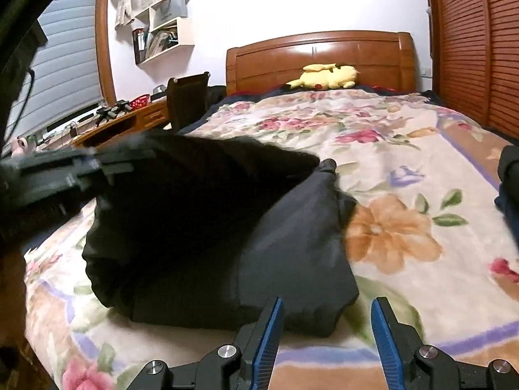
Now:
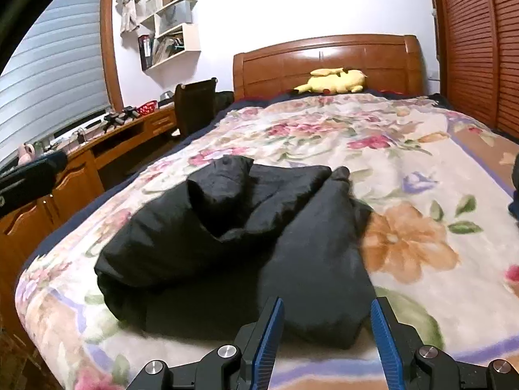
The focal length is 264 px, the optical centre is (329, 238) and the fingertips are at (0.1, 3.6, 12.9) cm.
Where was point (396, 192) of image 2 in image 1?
[382, 185]
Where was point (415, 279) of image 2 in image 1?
[398, 269]
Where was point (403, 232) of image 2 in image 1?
[387, 223]
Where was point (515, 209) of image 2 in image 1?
[501, 203]
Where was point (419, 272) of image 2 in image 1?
[402, 263]
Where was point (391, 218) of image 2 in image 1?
[375, 210]
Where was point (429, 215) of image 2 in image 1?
[414, 207]
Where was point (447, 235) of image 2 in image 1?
[432, 227]
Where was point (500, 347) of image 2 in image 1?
[483, 338]
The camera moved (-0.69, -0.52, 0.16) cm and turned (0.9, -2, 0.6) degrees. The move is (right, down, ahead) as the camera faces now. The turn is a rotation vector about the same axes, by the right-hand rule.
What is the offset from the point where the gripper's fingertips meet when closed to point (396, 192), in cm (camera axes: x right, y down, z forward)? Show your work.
Same point in image 1: (382, 185)
Lens distortion: small
With the camera's turn undone = (382, 185) rotated by (-0.9, 2, -0.6) degrees = (391, 188)
Parallax in x = 391 - 396 = -5 px, too small to triangulate
Estimated depth ≈ 34.5 cm
Right of the camera ≈ 9.1 cm
Down from the camera ≈ -6.3 cm
Offset = (right, down, depth) - fingertips = (9.1, -6.3, 34.5) - (0.1, 3.6, 12.9) = (9.0, -9.9, 21.6) cm
Would closing now pinch that exact spot? no
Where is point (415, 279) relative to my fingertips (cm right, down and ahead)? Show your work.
Same point in image 1: (398, 269)
Lens distortion: small
With the camera's turn undone = (398, 269) rotated by (-0.9, 2, -0.6) degrees = (408, 273)
Parallax in x = 408 - 415 = -7 px, too small to triangulate
Estimated depth ≈ 21.2 cm
Right of the camera ≈ 7.3 cm
Down from the camera ≈ 3.4 cm
Offset = (right, down, depth) - fingertips = (7.3, 3.4, 21.2) - (0.1, 3.6, 12.9) = (7.2, -0.2, 8.3) cm
Would closing now pinch that exact spot? no
